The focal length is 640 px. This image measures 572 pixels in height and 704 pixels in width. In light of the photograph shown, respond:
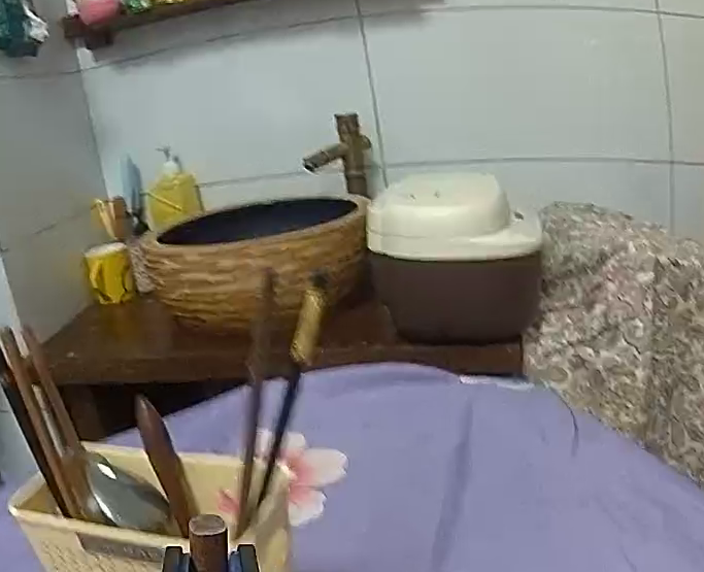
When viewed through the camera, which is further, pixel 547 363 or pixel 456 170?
pixel 456 170

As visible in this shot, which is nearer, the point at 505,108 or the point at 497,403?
the point at 497,403

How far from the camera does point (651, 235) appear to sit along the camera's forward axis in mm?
853

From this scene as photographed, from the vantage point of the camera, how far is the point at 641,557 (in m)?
0.412

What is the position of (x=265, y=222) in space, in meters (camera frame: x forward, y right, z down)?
(1.177, -0.158, -0.120)

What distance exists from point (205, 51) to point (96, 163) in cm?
33.4

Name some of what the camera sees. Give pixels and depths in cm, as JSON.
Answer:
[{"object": "beige holder", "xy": [94, 564], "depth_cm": 27.9}, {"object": "purple tablecloth", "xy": [515, 564], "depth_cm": 42.3}]

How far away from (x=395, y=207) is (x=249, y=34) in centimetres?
60.0

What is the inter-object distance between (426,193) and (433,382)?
26.1cm

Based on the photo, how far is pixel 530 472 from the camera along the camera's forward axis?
525mm

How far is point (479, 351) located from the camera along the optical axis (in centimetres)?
81.0

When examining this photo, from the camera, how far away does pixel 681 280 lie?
29.93 inches

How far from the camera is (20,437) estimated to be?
3.405 ft

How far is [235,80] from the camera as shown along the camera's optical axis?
1200mm

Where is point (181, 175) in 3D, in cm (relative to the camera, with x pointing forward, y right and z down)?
(122.0, -32.7, -22.5)

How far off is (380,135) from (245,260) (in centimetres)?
48.1

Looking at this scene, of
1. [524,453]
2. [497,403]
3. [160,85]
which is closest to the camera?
[524,453]

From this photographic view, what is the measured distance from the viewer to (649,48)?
108.7 centimetres
